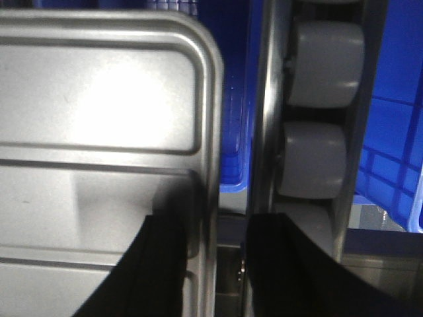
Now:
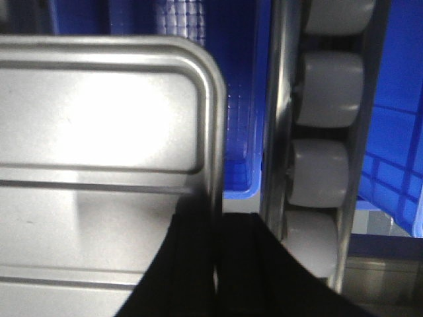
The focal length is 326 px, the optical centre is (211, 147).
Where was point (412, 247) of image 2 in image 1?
[411, 243]
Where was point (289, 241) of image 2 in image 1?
hidden
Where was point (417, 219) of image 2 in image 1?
[413, 214]
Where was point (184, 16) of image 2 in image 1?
[176, 4]
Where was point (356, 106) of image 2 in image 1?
[355, 83]
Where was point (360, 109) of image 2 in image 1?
[360, 87]
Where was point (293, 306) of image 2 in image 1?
on the gripper
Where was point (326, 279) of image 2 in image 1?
hidden
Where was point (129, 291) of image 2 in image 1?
hidden
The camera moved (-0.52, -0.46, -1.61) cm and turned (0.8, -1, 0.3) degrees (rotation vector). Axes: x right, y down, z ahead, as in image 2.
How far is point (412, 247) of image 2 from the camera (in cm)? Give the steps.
In image 1: (411, 243)
Lens distortion: small
Corrected for the turn = (411, 243) rotated by (-0.8, 1, -0.3) degrees = (420, 248)
Shift in x = 420 - 412 = 8 px, too small to triangulate
Depth by eye ~ 20.1 cm
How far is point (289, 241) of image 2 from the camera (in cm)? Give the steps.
In image 1: hidden, so can't triangulate
Depth by eye ~ 15.2 cm
